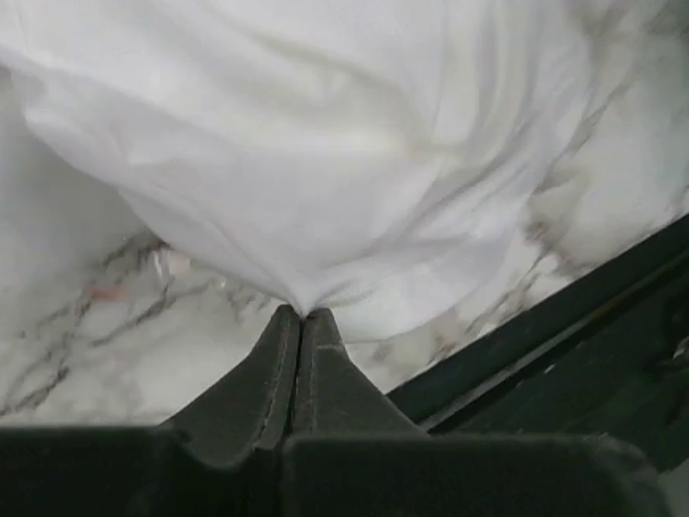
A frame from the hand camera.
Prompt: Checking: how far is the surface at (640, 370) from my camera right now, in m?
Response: Its depth is about 0.374 m.

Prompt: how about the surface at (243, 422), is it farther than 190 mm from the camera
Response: No

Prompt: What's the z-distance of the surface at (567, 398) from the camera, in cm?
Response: The surface at (567, 398) sits about 34.4 cm away.

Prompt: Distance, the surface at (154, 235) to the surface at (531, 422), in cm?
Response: That's roughly 22.4 cm.

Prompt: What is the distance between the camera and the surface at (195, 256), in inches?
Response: About 8.1 in.

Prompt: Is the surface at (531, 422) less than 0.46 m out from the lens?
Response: Yes

